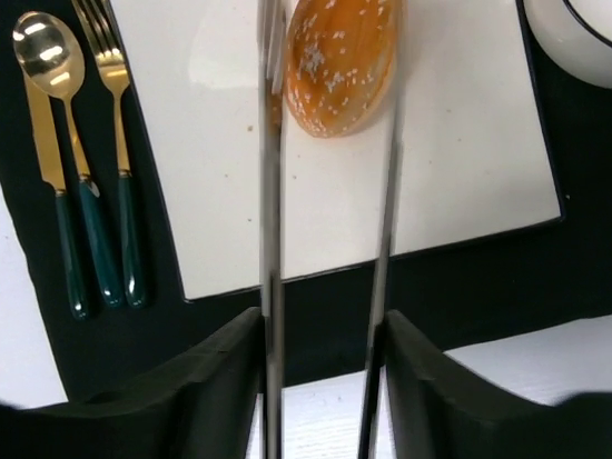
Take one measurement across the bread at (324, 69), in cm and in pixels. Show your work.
Real size ~ 5.2 cm
Opposite edges: (283, 69), (394, 69)
Size in the image = 394 - 283 = 111 px
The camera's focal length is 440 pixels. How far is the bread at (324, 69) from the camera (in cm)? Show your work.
Distance from the camera = focal length * real size / size in the image = 440 * 5.2 / 111 = 20.6 cm
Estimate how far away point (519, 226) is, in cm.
21.8
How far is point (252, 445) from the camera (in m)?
0.29
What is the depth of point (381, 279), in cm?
23.9
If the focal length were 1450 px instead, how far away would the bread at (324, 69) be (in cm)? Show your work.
Distance from the camera = focal length * real size / size in the image = 1450 * 5.2 / 111 = 67.9 cm
